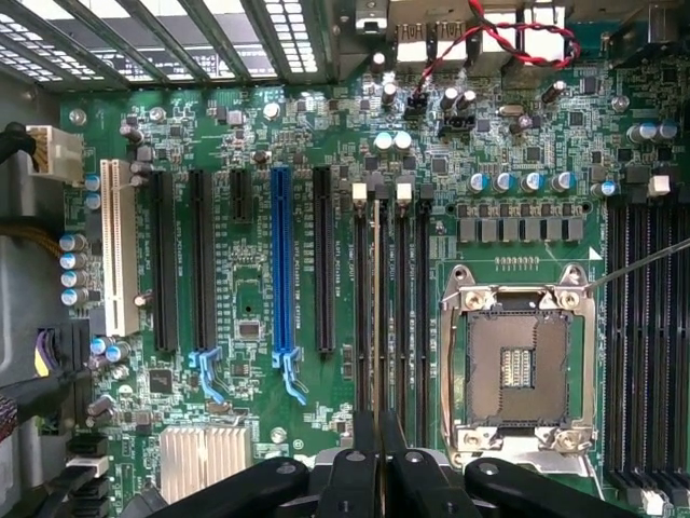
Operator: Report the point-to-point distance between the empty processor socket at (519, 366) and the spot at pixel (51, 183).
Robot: roughly 25.4 centimetres
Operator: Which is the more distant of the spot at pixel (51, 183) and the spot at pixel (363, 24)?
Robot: the spot at pixel (51, 183)
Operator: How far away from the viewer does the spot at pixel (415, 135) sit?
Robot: roughly 21.1 centimetres
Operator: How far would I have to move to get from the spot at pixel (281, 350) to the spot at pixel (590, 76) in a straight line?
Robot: roughly 20.2 centimetres
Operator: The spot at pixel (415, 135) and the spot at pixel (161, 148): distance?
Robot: roughly 12.9 centimetres
